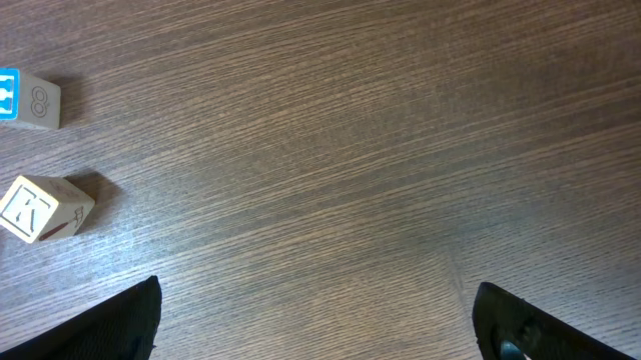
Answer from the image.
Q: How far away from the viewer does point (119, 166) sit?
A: 8.5 inches
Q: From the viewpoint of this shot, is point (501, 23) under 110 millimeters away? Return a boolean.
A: false
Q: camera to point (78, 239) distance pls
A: 8.4 inches
